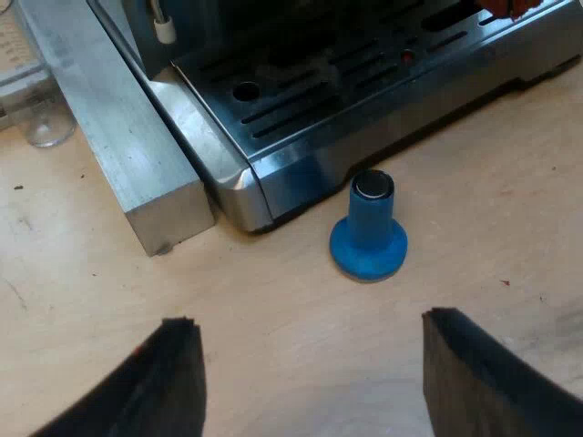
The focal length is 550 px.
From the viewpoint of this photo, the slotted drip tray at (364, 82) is 37.8 cm away.
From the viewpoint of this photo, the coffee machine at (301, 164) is 35.2 cm away.
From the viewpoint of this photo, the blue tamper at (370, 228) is 32.4 cm away.
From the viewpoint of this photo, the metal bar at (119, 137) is 37.2 cm away.
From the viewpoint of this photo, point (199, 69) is 39.5 cm away.
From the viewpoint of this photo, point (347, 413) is 30.9 cm away.
